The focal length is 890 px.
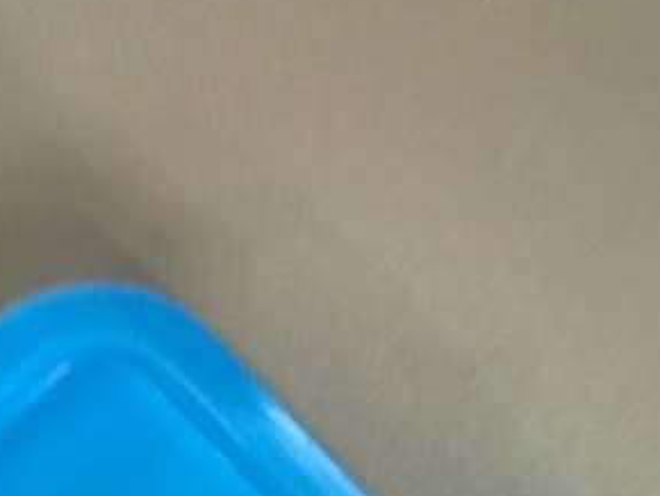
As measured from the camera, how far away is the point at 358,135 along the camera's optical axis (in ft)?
0.789

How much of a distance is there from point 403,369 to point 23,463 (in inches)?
4.25

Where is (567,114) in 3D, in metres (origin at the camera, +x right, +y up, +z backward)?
(0.066, 0.037, -0.252)

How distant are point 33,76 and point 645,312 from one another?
0.607 feet

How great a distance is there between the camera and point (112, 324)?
7.96 inches

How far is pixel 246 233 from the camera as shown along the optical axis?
0.238 meters

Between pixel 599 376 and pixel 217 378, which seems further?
pixel 599 376

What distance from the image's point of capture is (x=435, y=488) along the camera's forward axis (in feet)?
0.853

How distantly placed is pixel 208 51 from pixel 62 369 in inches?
3.56

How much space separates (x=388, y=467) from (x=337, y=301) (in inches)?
2.04

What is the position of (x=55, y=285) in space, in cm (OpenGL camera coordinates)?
(-7.3, -1.0, -22.9)

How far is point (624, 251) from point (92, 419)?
0.158m

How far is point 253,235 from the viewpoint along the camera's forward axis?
0.238 meters

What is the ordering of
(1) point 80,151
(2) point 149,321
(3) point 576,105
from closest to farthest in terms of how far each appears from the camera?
(2) point 149,321 < (1) point 80,151 < (3) point 576,105

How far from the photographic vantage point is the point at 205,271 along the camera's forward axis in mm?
237

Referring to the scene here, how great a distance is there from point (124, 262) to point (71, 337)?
0.119 feet

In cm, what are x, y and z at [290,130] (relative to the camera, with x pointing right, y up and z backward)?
(-1.1, 3.1, -23.6)

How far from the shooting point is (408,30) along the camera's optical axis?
23.9 cm

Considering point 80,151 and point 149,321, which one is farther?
point 80,151

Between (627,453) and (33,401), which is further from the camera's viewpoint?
(627,453)

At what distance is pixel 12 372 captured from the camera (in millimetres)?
198

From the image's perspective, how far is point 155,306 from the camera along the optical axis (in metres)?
0.205

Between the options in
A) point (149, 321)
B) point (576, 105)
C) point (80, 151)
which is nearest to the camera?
point (149, 321)
